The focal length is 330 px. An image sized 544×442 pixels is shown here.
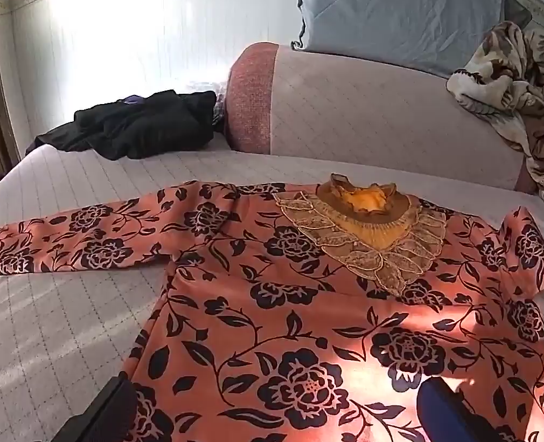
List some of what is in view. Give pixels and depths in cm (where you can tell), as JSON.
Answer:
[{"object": "black garment", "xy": [136, 124], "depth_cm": 60.0}, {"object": "gold lace collar", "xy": [368, 232]}, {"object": "bolster", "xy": [373, 114], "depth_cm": 66.2}, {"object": "blue pillow", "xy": [395, 0]}]

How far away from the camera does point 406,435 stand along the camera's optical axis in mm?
216

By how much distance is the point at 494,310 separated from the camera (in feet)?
1.069

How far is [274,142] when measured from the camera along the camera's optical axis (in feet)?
2.275

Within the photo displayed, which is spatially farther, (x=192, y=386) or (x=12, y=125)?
(x=12, y=125)

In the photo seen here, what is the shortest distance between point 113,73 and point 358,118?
779 millimetres

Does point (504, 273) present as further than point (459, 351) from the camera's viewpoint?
Yes

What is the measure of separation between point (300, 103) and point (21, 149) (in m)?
1.038

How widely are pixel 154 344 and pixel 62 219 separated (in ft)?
1.002

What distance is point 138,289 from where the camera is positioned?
1.134 feet

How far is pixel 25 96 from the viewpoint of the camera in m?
0.933

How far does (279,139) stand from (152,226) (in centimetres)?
36.8

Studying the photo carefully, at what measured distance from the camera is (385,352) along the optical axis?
0.899 feet

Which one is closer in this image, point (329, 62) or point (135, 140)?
point (135, 140)

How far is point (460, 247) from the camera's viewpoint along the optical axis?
0.433 metres

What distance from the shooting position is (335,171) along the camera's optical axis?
25.00 inches

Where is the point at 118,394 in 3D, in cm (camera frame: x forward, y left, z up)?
(8.7, 5.0, -5.3)

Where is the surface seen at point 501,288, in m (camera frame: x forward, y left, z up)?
(0.365, -0.313, -0.078)
